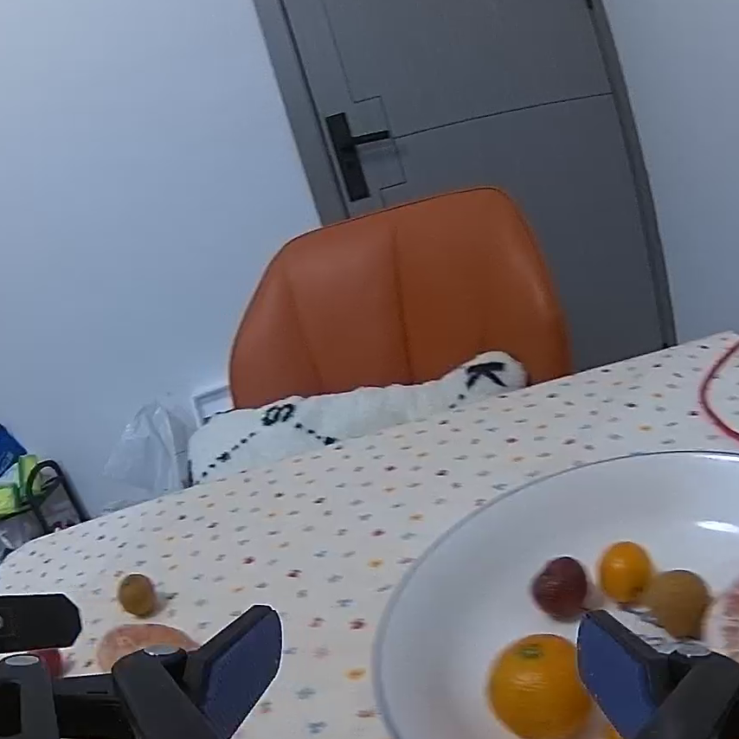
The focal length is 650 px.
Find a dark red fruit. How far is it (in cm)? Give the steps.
Pixel: (560, 586)
Endpoints: (541, 610), (584, 568)
Apparent span = sqrt((584 - 541)**2 + (610 - 568)**2) = 60 px
Real span ~ 2.5 cm
Distance = focal length * real span / apparent span = 650 * 2.5 / 60 = 27.1 cm
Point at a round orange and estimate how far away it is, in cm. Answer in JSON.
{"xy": [538, 687], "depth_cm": 20.3}
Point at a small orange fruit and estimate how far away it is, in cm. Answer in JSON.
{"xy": [625, 570], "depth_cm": 25.5}
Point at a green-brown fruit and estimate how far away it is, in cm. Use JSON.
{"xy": [678, 600], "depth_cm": 23.0}
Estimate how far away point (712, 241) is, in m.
1.349
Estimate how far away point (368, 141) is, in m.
1.493
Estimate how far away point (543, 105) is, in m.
1.488
